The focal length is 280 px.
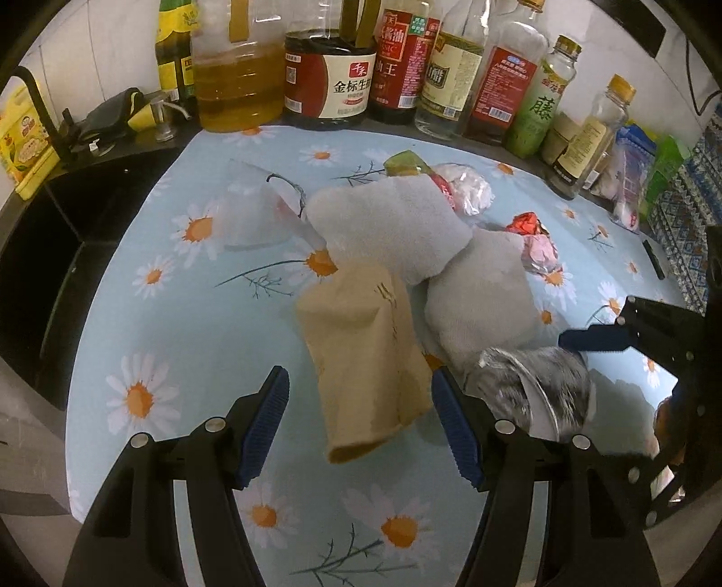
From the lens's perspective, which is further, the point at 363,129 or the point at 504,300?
the point at 363,129

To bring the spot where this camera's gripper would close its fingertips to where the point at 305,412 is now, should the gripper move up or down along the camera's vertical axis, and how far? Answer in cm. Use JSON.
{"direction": "down", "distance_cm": 2.6}

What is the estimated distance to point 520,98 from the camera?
9.27 inches

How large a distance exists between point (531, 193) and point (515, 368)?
10.13 inches

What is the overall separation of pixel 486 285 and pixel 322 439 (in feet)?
0.397

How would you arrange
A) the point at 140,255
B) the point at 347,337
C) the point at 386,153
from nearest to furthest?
the point at 347,337 → the point at 140,255 → the point at 386,153

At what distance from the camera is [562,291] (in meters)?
0.207

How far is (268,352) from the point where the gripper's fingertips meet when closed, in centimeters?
5.9

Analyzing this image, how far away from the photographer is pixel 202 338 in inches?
5.90

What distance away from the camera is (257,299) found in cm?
16.7

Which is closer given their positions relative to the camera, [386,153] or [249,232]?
[249,232]

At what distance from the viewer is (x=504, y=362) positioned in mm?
118

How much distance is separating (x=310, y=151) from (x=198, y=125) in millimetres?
176

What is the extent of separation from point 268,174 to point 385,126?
19.9cm

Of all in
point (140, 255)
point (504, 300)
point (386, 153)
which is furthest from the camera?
point (386, 153)

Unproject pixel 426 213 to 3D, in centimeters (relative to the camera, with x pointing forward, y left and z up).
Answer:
(14.6, -3.5, 4.8)

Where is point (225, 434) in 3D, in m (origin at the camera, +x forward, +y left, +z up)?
(0.068, 0.041, -0.039)

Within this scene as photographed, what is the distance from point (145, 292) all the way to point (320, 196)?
144 mm

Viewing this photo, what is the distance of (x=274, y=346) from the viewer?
0.509ft

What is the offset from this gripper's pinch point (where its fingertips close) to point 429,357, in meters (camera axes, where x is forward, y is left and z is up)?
(0.034, -0.041, 0.001)

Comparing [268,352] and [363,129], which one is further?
[363,129]

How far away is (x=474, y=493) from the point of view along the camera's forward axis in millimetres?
127

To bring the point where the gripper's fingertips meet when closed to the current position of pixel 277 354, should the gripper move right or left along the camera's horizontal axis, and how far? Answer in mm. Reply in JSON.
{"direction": "left", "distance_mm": 49}

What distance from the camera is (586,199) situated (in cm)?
30.4

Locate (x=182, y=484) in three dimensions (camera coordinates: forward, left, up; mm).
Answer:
(108, 103, -104)

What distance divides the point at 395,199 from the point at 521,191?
21.9cm

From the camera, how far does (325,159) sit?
0.789 feet
